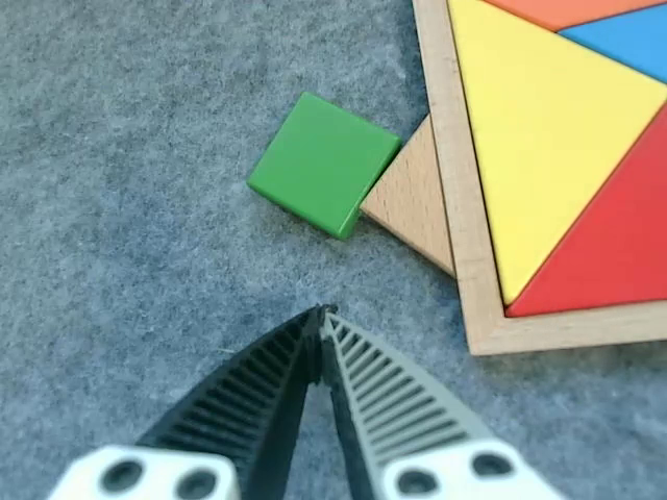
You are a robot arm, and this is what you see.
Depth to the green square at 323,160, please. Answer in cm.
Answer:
14.5 cm.
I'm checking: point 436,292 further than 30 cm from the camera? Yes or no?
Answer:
no
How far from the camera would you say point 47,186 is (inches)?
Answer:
About 7.4 in.
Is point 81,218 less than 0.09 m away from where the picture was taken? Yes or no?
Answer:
no
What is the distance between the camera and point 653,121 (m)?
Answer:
Maybe 0.121 m.
